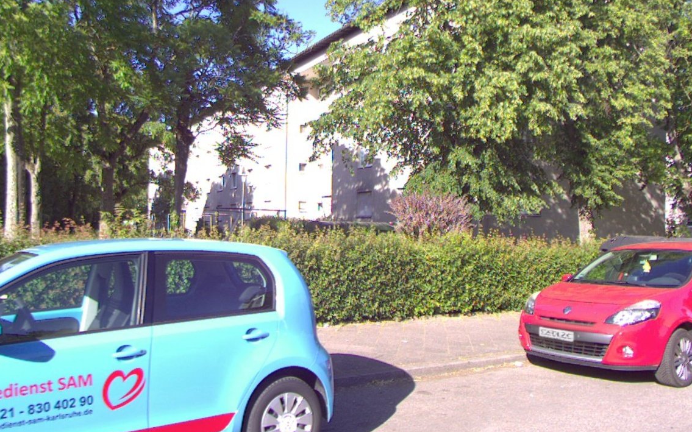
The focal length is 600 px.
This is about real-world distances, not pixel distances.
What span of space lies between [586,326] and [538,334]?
2.42 ft

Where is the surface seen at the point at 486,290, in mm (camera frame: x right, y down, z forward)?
(2515, 1308, 11351)

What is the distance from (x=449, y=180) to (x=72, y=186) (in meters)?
26.0

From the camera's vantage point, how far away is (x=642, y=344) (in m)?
6.53

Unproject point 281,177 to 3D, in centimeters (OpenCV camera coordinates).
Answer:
(-489, -281, 4448)

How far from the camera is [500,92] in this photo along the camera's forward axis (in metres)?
17.1

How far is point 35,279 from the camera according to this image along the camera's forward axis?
10.5 ft

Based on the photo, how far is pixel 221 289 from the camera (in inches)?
200

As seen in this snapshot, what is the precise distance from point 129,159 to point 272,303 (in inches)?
1430

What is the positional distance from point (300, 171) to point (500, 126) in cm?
2921

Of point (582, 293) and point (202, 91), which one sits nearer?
point (582, 293)

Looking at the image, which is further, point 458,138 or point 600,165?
point 600,165

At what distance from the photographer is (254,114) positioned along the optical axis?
64.9 ft

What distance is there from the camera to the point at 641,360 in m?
6.51

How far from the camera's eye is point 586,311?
22.4 feet

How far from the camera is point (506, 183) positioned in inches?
730

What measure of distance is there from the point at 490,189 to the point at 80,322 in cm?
1535

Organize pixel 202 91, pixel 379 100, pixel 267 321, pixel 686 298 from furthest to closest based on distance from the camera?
1. pixel 202 91
2. pixel 379 100
3. pixel 686 298
4. pixel 267 321

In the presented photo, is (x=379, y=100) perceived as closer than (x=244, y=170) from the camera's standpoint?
Yes

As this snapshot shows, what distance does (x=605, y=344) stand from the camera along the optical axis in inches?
257

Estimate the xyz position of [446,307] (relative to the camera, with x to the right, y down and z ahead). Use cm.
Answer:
(170, 152, 1066)

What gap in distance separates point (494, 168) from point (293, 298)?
1486 cm

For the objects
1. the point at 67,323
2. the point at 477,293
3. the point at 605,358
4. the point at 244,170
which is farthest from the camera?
the point at 244,170
